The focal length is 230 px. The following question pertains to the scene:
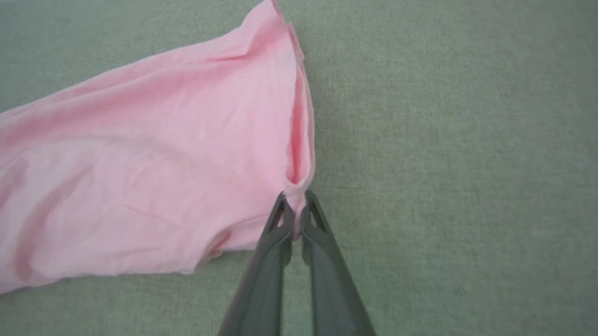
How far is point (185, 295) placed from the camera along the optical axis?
13.0 centimetres

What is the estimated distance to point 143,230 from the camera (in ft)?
0.40

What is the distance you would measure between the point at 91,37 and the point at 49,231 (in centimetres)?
19.7

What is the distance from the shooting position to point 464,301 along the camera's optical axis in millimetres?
117

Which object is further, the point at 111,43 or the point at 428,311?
the point at 111,43

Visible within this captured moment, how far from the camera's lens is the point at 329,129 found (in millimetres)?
153

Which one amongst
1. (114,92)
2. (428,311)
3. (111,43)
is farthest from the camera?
(111,43)

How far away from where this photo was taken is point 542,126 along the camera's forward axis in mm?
144

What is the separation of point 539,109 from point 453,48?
73 mm

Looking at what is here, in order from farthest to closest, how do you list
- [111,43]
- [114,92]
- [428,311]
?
[111,43] > [114,92] > [428,311]

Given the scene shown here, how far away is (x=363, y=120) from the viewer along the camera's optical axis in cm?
15.4

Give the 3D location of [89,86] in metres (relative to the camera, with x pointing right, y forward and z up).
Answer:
(-0.146, 0.157, 0.057)

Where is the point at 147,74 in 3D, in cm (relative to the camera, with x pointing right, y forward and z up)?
(-10.0, 15.2, 6.2)

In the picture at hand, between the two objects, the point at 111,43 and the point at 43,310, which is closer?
the point at 43,310

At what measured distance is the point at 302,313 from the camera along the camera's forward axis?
0.12m

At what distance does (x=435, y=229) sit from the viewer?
12.8 centimetres

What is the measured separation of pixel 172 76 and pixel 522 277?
0.24 meters

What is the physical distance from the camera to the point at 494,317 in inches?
4.48

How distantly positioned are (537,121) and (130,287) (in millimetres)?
278

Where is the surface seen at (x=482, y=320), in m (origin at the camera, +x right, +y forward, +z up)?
(0.097, 0.114, -0.080)

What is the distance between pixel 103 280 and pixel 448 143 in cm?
23.0

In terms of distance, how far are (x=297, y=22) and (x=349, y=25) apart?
0.04 m

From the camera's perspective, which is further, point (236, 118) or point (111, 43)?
point (111, 43)
